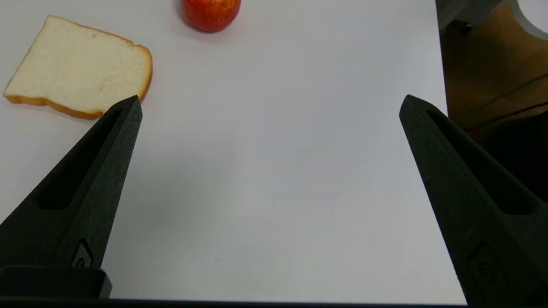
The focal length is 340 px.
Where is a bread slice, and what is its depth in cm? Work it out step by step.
Location: (84, 68)
Edge pixels: (24, 56), (145, 94)
Apparent size = √((145 − 24)² + (94 − 56)²) = 127 px
Physical size ≈ 13.4 cm
Distance from the camera = focal length × physical size ÷ apparent size = 340 × 13.4 ÷ 127 = 35.9 cm
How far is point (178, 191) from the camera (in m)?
0.36
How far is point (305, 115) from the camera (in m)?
0.42
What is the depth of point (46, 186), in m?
0.08
